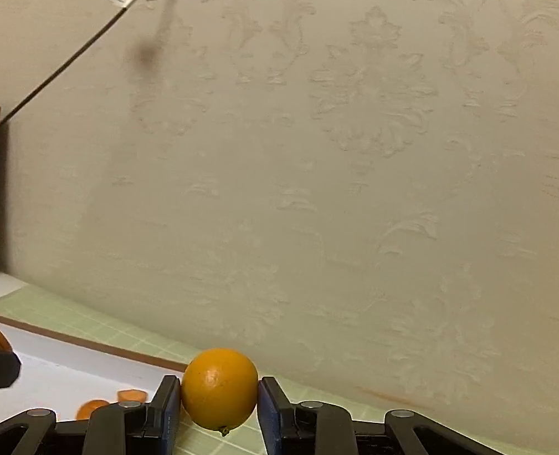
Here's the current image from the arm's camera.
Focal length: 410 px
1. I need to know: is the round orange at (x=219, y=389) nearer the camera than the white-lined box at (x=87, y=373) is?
Yes
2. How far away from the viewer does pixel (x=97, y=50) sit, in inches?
22.4 inches
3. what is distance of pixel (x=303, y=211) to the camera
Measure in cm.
48.7 centimeters
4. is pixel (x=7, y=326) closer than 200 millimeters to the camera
No
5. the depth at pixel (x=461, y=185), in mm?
416 millimeters
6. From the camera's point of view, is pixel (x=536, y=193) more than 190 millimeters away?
Yes
